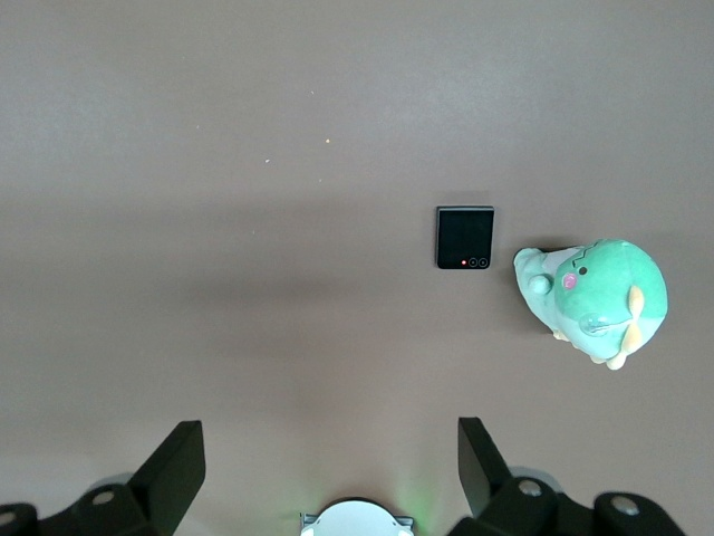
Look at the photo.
What up/down adjustment of the end effector, in its own frame, centers it on the black phone?
a. up 7 centimeters b. down 7 centimeters
a.

Robot self-check: advance 60 centimeters in gripper direction; still short of the black phone?
a. Yes b. No
b.

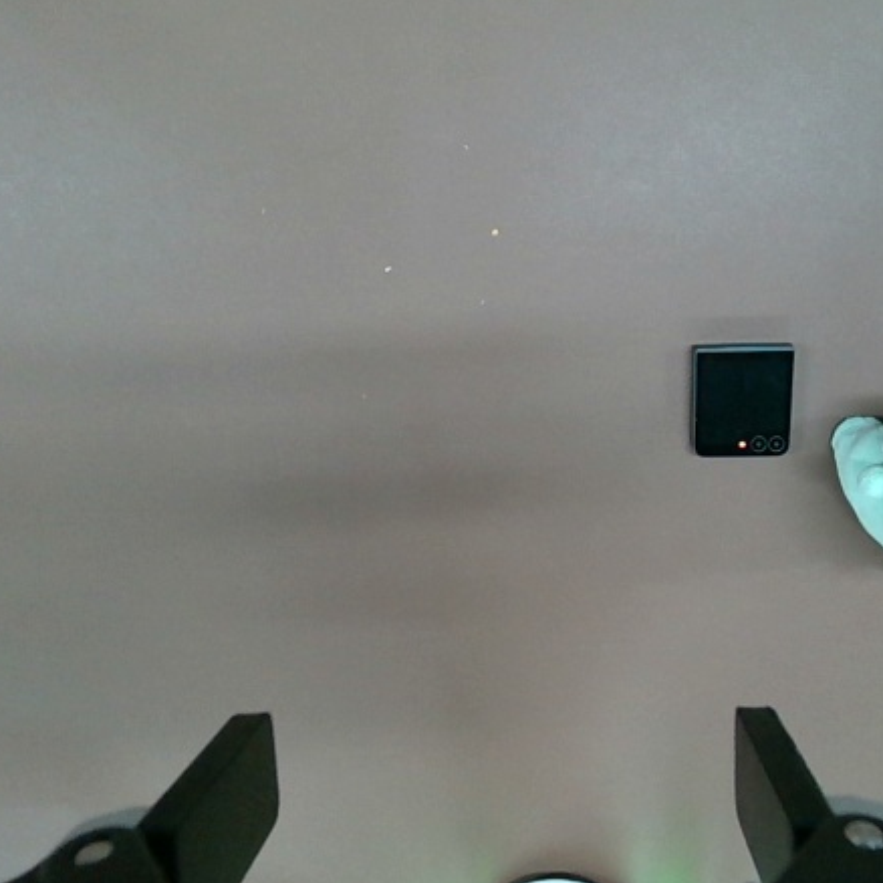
What up/down adjustment of the end effector, in its own frame, centers it on the black phone?
a. up 5 centimeters b. down 5 centimeters
a.

Robot self-check: advance 61 centimeters in gripper direction; still short of the black phone?
a. No b. Yes
a.

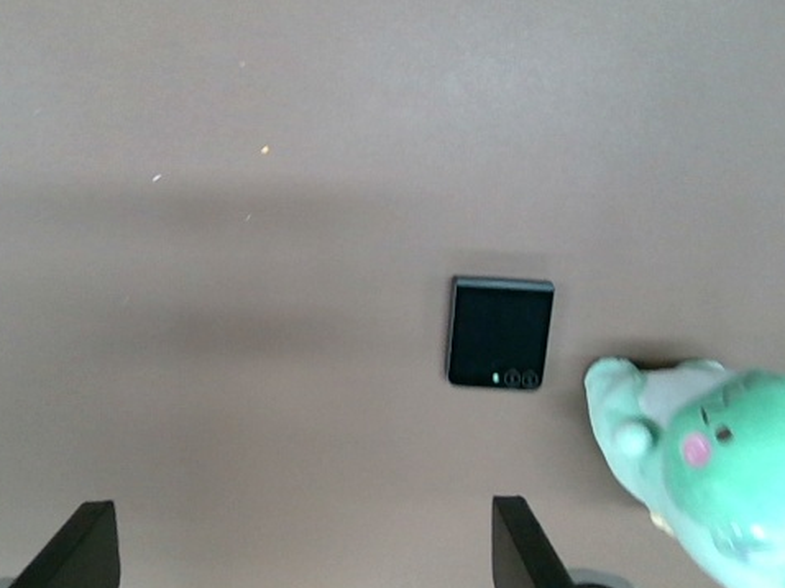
Robot self-check: advance 50 centimeters in gripper direction; still short of the black phone?
a. No b. Yes
a.

